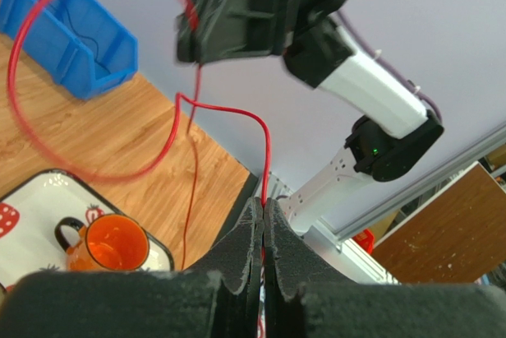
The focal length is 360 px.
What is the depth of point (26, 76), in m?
0.654
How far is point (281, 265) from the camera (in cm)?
8.1
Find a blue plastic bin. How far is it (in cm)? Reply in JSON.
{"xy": [79, 43], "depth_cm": 63.0}
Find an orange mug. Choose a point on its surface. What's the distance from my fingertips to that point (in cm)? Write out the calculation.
Where the fingertips would meet: pixel (263, 206), depth ≈ 14.9 cm
Orange mug: pixel (111, 249), depth ≈ 54.8 cm
Ahead = object depth - fingertip depth = 54.8 - 14.9 = 39.9 cm
Right of the fingertips ≈ -23.9 cm
Down from the fingertips ≈ 11.6 cm
Straight-line distance = sqrt(ahead^2 + right^2 + down^2) = sqrt(39.9^2 + (-23.9)^2 + 11.6^2) = 47.9 cm
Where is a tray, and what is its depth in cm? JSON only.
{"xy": [13, 250], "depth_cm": 47.0}
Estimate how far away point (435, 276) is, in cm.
255.1
